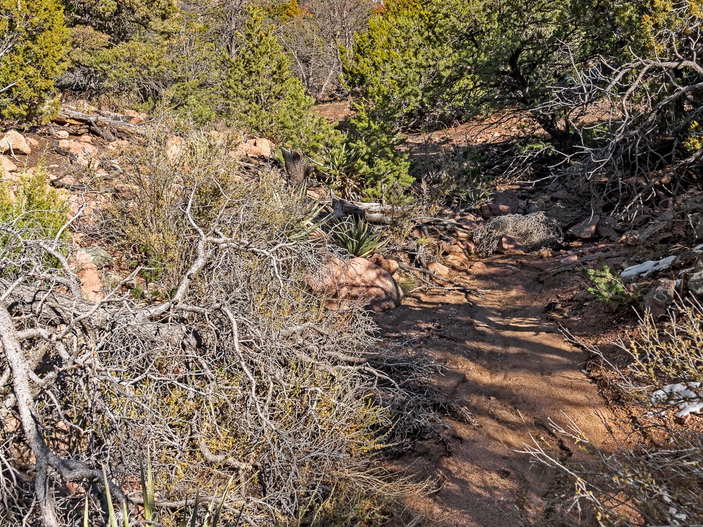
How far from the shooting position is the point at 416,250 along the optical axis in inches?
365

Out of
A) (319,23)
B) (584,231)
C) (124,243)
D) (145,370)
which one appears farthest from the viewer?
(319,23)

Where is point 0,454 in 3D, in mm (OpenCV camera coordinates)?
(-1817, 978, 3393)

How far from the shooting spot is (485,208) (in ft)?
37.3

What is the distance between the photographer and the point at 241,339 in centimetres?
455

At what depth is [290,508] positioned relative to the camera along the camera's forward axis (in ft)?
12.8

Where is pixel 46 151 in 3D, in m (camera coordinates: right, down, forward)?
(-4.28, -1.62, 8.71)

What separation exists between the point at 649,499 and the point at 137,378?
2.75 meters

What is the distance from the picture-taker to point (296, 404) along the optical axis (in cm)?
439

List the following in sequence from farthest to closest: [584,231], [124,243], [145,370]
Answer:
[584,231]
[124,243]
[145,370]

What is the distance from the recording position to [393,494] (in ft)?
13.7

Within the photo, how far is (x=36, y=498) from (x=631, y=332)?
5.21 metres

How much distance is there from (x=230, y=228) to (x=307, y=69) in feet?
58.1

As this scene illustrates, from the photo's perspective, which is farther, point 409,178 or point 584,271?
point 409,178

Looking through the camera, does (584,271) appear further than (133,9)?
No

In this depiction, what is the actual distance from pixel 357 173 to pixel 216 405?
6.90m

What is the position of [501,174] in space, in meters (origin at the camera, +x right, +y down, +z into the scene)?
(3.52, -2.11, 13.56)

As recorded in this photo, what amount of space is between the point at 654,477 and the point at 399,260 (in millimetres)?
6595

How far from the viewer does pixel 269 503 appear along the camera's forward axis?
3.93 metres

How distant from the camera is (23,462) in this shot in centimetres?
395

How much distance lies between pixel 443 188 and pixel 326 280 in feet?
14.8

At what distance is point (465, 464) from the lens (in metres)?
4.79

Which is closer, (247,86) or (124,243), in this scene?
(124,243)
